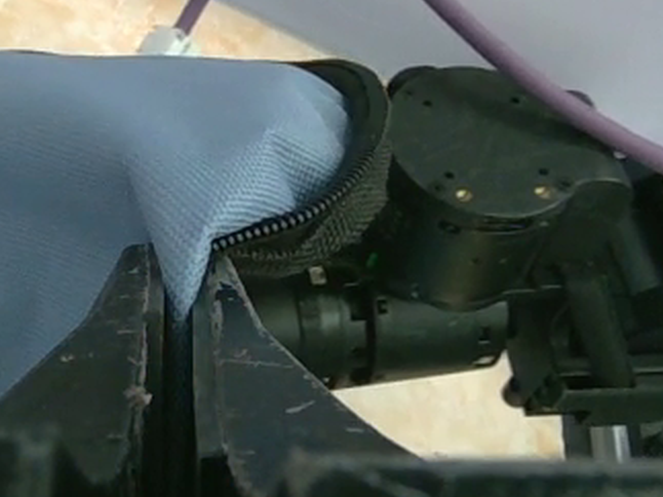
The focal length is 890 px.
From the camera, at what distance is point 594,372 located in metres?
0.312

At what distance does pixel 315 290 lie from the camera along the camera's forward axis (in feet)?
1.000

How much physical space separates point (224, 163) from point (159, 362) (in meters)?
0.043

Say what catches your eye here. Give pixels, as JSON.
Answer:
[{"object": "black zipper", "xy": [302, 228]}]

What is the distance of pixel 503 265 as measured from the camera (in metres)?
0.276

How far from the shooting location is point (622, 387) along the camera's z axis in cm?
30.9

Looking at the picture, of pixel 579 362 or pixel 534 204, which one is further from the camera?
pixel 579 362

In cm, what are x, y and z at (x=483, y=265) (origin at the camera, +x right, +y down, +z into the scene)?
(4.3, 0.4, 27.2)

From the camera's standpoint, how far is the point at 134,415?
3.15 inches

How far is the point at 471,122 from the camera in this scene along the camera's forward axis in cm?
26.3

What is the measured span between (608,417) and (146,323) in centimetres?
25.2

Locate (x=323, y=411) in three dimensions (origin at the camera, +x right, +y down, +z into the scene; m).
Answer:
(-0.001, 0.015, 0.084)

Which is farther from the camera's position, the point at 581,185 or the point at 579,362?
the point at 579,362

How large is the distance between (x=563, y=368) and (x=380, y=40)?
1.546ft

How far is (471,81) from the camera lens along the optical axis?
27.1 centimetres

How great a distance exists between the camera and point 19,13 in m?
0.529

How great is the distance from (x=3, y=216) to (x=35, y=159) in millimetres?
15
